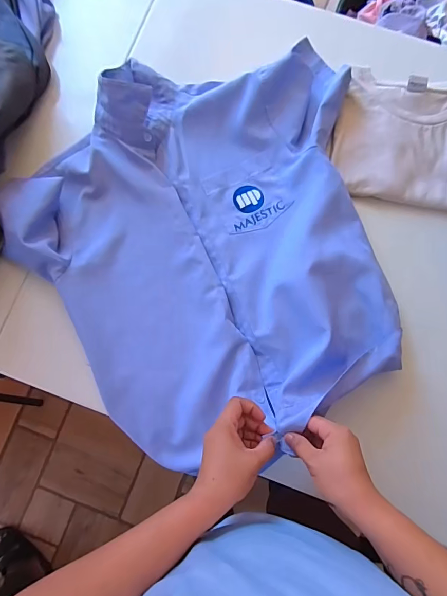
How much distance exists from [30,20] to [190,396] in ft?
2.203

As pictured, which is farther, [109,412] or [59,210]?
[59,210]

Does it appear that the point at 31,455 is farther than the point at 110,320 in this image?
Yes

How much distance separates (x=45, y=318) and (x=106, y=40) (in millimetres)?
504

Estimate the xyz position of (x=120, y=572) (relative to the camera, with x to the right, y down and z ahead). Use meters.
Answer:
(-0.087, 0.234, 0.303)

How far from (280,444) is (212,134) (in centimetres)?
48.3

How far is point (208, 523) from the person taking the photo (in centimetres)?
35.1

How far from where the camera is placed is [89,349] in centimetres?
55.7

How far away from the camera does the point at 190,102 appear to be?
25.30 inches

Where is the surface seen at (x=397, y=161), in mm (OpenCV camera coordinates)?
(268, -205, 582)

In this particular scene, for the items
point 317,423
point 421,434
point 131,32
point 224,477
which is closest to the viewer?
point 224,477

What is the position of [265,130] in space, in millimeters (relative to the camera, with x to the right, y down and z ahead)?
(69, -258, 617)

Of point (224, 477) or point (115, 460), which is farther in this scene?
point (115, 460)

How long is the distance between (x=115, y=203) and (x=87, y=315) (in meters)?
0.186

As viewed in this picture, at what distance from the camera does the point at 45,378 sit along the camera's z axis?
0.576 meters

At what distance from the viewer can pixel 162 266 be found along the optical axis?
1.913ft

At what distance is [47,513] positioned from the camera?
3.936 feet

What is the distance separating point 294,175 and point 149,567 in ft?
1.757

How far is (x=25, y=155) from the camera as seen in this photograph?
0.691 meters

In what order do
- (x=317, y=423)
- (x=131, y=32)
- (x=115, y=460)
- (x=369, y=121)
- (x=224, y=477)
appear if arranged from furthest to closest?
(x=115, y=460) → (x=131, y=32) → (x=369, y=121) → (x=317, y=423) → (x=224, y=477)

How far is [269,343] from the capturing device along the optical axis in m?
0.530

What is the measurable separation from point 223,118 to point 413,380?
0.500 m

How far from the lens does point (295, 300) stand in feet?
1.668
